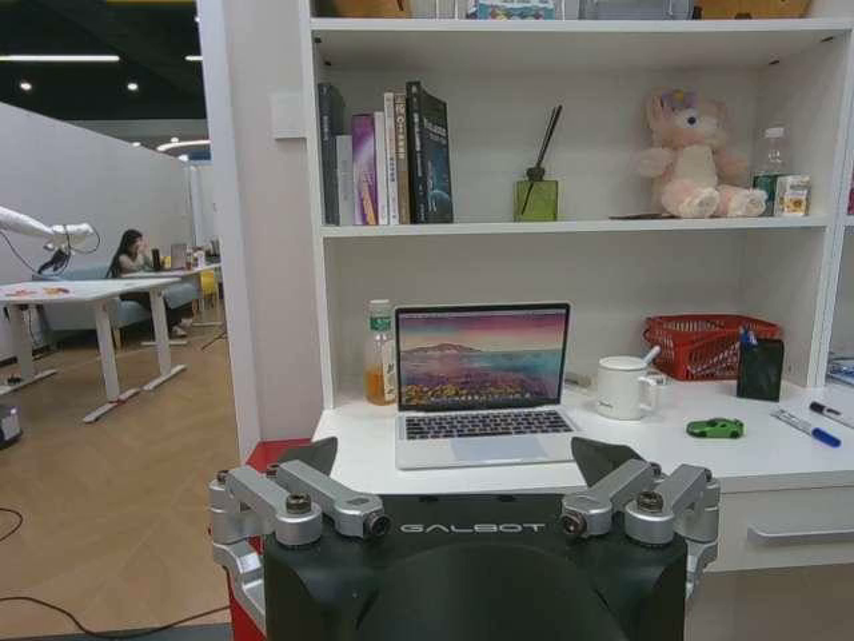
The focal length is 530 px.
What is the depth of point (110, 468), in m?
2.428
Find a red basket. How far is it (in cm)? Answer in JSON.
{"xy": [698, 343], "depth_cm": 107.3}
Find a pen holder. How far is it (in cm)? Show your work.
Pixel: (541, 210)
Edge pixels: (514, 200), (557, 200)
Apparent size = 557 - 514 = 43 px
Physical size ~ 9.2 cm
Depth = focal length * physical size / apparent size = 530 * 9.2 / 43 = 113.4 cm
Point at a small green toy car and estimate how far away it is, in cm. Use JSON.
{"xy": [715, 428], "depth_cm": 82.0}
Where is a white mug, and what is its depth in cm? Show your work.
Pixel: (623, 383)
Edge pixels: (627, 357), (627, 419)
Apparent size = 419 - 357 = 62 px
Physical size ~ 10.8 cm
Depth = focal length * physical size / apparent size = 530 * 10.8 / 62 = 92.3 cm
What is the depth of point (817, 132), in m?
0.998
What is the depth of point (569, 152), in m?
1.151
